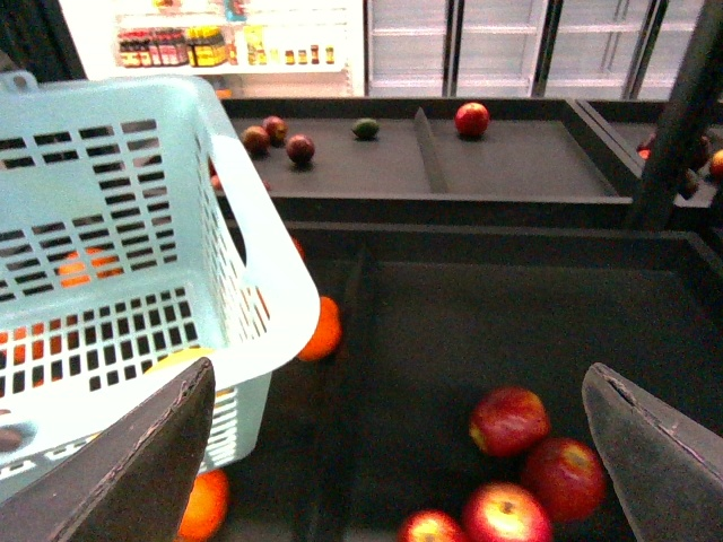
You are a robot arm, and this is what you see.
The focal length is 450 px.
When the lone apple at (472,117) and pixel (227,129) are compared by camera distance, the farther is the lone apple at (472,117).
